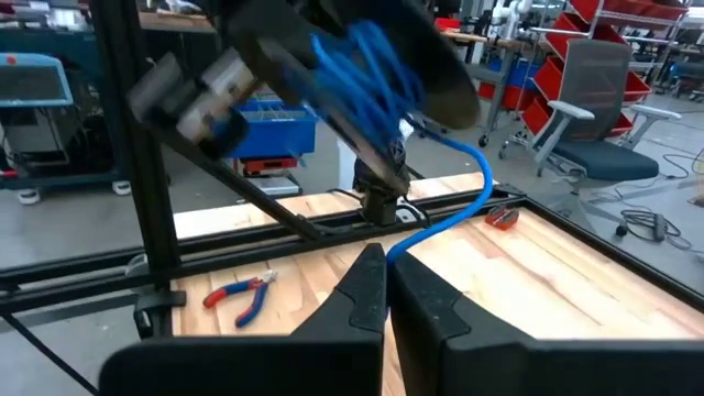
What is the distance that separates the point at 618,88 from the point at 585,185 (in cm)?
70.8

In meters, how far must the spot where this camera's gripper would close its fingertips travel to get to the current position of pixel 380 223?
0.53

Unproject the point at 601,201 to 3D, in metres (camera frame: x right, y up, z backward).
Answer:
(1.816, -0.016, -2.588)

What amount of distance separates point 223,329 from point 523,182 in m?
2.75

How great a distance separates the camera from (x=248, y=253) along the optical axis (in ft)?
1.78

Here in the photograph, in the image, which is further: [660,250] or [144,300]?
[660,250]

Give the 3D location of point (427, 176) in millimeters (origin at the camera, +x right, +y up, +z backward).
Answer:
(570, 179, -2756)

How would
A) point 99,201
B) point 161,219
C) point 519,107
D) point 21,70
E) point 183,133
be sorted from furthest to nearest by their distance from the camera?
point 519,107, point 99,201, point 21,70, point 161,219, point 183,133

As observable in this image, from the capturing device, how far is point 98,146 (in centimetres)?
212.4

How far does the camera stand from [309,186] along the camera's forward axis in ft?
7.66

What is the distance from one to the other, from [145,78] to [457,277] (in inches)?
19.95

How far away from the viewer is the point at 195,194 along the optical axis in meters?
2.14

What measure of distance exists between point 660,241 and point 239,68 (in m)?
2.81

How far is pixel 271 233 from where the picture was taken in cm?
59.4

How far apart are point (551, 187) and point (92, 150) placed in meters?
3.12

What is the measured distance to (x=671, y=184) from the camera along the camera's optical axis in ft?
9.89

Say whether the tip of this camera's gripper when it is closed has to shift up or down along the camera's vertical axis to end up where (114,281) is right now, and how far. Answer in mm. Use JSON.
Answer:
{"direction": "down", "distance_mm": 89}

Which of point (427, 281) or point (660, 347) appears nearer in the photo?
point (660, 347)

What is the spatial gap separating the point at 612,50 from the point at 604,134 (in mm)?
506

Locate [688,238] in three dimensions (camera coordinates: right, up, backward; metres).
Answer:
(2.134, -0.245, -2.250)

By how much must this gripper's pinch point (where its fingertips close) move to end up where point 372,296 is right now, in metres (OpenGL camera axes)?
(-0.007, -0.001, 0.037)

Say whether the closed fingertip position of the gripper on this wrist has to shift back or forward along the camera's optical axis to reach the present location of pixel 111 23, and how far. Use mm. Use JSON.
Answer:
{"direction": "forward", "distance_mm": 235}

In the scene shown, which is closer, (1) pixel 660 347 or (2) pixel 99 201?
(1) pixel 660 347

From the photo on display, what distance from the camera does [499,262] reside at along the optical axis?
0.61 metres

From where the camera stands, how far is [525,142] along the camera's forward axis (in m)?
3.08

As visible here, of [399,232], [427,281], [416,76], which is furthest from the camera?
[399,232]

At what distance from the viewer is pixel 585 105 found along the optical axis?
2.07 m
